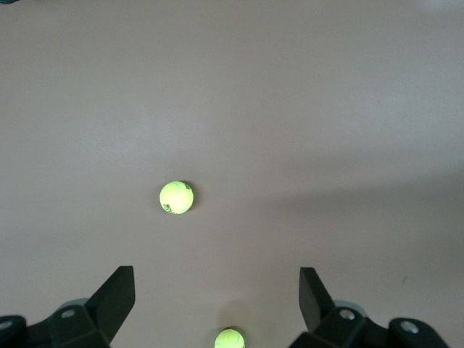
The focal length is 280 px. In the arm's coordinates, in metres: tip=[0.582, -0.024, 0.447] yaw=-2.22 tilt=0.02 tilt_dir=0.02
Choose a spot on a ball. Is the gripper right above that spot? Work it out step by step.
Ball: at (176, 195)
Going straight down, the gripper lands at: (232, 190)
Gap right in the image: about -0.114 m
Gap up in the image: about -0.002 m
Image right, in the arm's axes = (cos(yaw), sin(yaw)) = (cos(-2.22), sin(-2.22)) = (-0.605, -0.797)
Image up, in the arm's axes = (-sin(yaw), cos(yaw)) = (0.797, -0.605)
Move = gap right * image right + gap up * image up = -0.114 * (-0.605, -0.797) + (-0.002) * (0.797, -0.605) = (0.067, 0.092) m
Goal = tip + move = (0.582, -0.024) + (0.067, 0.092) = (0.649, 0.068) m
Length of the move = sqrt(0.067^2 + 0.092^2) = 0.114 m
Lined up (within 0.02 m)? 0.114 >= 0.02, so no
